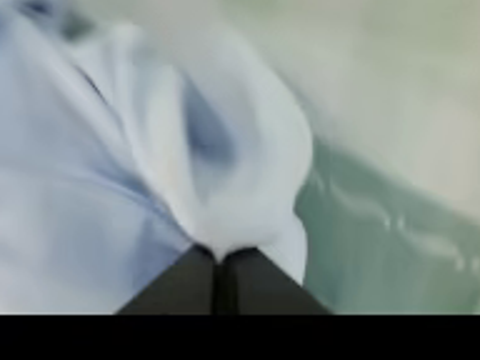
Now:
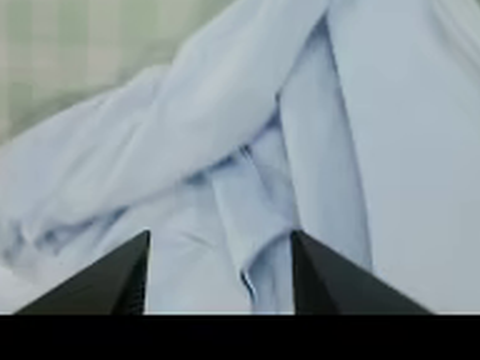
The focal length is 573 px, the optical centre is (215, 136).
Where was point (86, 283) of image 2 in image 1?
on the gripper
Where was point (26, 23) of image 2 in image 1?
out of view
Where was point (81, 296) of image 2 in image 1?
on the gripper
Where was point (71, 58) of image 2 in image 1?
out of view
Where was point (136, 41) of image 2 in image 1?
out of view
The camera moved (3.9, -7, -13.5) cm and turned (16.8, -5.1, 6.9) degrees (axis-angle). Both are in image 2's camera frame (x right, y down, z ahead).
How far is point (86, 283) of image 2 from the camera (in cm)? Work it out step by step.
In image 1: it moves with the camera, so can't triangulate
Depth by eye: about 14.7 cm
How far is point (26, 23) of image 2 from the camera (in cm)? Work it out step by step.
In image 1: out of view, so can't triangulate
Depth by eye: about 51.7 cm
